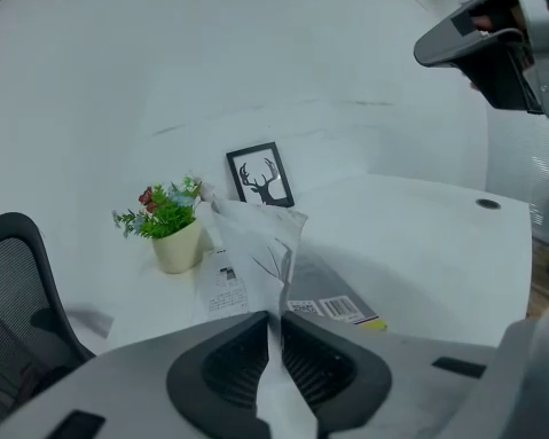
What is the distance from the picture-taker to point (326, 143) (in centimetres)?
59.7

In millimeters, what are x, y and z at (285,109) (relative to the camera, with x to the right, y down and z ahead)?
(37, -359, 513)

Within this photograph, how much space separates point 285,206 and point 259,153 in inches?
7.09

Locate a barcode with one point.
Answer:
(335, 305)

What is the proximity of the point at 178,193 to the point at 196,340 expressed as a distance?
32.3 centimetres

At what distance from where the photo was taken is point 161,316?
21.0cm

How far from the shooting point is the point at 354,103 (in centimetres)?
60.0

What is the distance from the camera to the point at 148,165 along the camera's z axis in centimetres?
41.0

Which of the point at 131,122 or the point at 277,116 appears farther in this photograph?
the point at 277,116

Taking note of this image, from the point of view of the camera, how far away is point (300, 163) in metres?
0.580

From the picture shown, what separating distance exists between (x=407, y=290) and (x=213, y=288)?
0.856ft

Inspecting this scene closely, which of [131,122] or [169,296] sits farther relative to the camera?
[131,122]

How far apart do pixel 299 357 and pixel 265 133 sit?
554 millimetres

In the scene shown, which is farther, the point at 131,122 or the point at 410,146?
the point at 410,146

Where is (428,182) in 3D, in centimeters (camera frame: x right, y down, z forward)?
(50.9, -12.7, 46.2)

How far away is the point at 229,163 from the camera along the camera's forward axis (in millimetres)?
480

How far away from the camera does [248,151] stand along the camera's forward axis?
0.492 meters

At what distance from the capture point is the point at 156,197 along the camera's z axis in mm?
278
